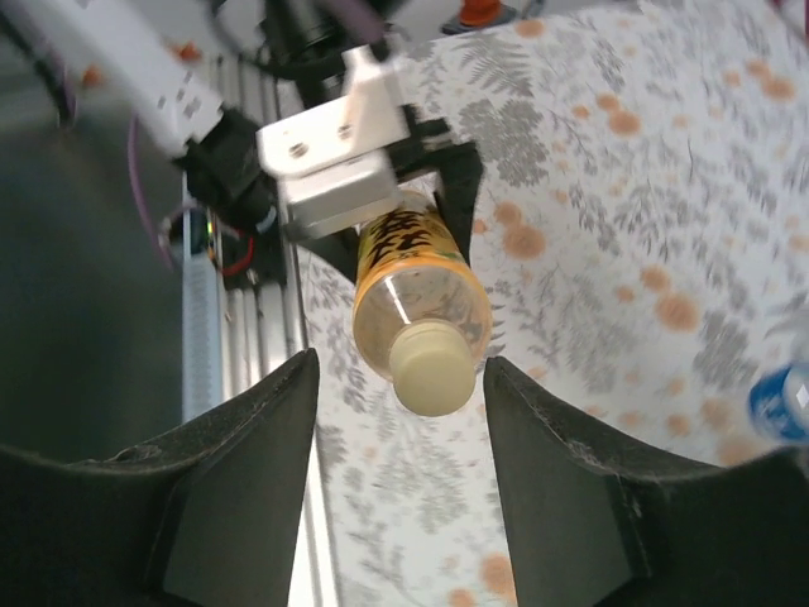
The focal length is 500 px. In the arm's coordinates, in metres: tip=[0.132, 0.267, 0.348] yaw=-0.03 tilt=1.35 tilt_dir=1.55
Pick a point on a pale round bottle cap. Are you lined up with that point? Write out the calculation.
Pale round bottle cap: at (431, 354)
Going straight down, the gripper lands at: (407, 393)
Gap right in the picture ≈ 0.010 m
Gap up in the picture ≈ 0.011 m
Picture right, in the arm's axes = (cos(yaw), sin(yaw)) = (cos(-0.03), sin(-0.03)) = (1.000, -0.030)
Picture up, in the arm's axes = (-sin(yaw), cos(yaw)) = (0.030, 1.000)
Move = gap right × picture right + gap up × picture up = 0.010 × (1.000, -0.030) + 0.011 × (0.030, 1.000) = (0.010, 0.011) m
New position = tip + move = (0.132, 0.267) + (0.010, 0.011) = (0.142, 0.278) m
Distance to move = √(0.010² + 0.011²) = 0.015 m
Lined up (within 0.02 m)? 0.015 < 0.02, so yes
